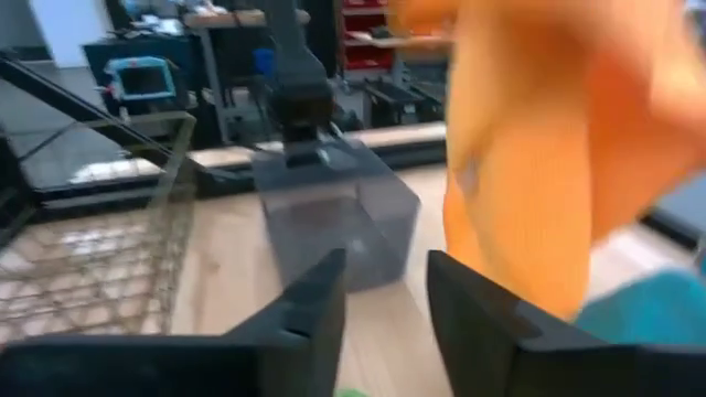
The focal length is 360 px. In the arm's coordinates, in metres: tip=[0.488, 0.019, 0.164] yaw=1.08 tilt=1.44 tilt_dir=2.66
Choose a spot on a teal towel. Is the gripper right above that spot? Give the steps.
Teal towel: at (653, 312)
Going straight down, the gripper lands: below the picture
Error right in the picture ≈ 0.162 m
Error up in the picture ≈ 0.071 m
Picture right, in the arm's axes = (cos(yaw), sin(yaw)) = (cos(1.08), sin(1.08)) = (0.471, 0.882)
Picture up, in the arm's axes = (-sin(yaw), cos(yaw)) = (-0.882, 0.471)
Move = error right · picture right + error up · picture up = 0.162 · (0.471, 0.882) + 0.071 · (-0.882, 0.471) = (0.014, 0.176) m
New position = tip + move = (0.488, 0.019) + (0.014, 0.176) = (0.502, 0.195) m
Length of the move = √(0.014² + 0.176²) = 0.177 m
Lined up (within 0.02 m)? 0.177 ≥ 0.02, so no
